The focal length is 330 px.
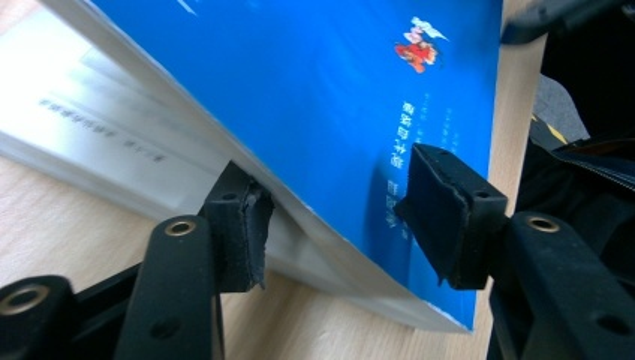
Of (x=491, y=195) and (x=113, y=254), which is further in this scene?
(x=113, y=254)

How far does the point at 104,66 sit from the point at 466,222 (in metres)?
0.14

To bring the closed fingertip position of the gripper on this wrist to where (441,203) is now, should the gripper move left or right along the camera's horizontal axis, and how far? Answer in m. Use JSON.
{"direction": "right", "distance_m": 0.025}

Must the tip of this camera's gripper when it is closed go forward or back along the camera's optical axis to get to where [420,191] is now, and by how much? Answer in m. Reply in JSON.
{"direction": "back", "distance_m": 0.017}

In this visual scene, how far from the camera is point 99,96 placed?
0.392 ft

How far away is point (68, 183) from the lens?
10.7 cm

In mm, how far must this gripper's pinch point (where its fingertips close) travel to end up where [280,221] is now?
27

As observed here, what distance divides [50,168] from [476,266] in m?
0.13

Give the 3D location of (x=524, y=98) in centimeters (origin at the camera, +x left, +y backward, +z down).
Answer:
(-14.2, -22.1, -5.6)

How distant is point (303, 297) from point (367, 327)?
0.03 meters

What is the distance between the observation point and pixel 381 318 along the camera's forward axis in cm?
13.0

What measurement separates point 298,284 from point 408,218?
0.168ft

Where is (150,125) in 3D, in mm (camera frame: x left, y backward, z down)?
(63, -121, -21)

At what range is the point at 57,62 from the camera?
0.12 meters

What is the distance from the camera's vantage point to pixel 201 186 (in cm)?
11.9

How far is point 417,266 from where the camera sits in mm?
107

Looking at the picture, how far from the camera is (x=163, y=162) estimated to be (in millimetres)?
118

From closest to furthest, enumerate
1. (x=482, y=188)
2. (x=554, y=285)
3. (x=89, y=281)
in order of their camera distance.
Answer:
(x=554, y=285)
(x=482, y=188)
(x=89, y=281)

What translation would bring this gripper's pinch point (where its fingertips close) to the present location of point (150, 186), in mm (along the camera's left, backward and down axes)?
(63, -5, 7)

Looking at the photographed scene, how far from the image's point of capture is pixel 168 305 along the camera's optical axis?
48mm

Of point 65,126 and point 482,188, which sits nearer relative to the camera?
point 482,188

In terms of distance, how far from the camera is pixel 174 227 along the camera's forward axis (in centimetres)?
6.6

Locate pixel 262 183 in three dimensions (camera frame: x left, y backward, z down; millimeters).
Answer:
(14, -85, 1)

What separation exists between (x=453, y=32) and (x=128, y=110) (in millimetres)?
154

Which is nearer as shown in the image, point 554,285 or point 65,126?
point 554,285

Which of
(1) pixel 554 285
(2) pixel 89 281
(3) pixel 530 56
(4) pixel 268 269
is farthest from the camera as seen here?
(3) pixel 530 56
